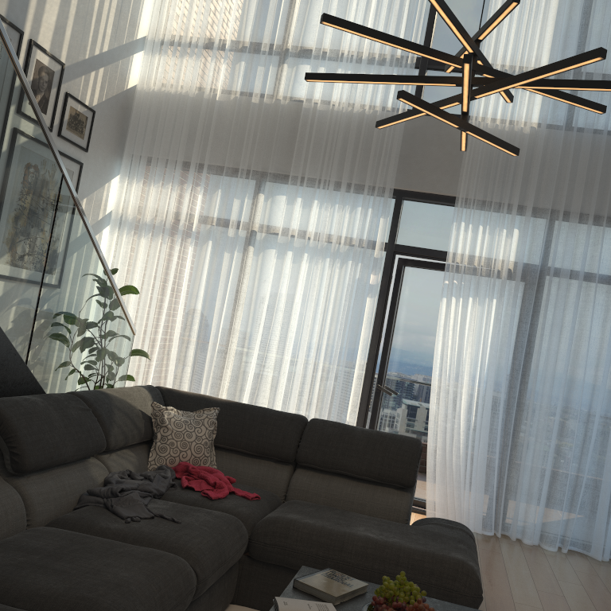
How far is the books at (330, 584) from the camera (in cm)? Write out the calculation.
Endpoints: (293, 584), (367, 586)
Actual span ≈ 26.4 cm
Span in pixels = √((367 − 293)² + (586 − 584)²) = 74 px
Focal length ≈ 710 px
Distance from the camera = focal length × actual span ÷ span in pixels = 710 × 26.4 ÷ 74 = 253.3 cm
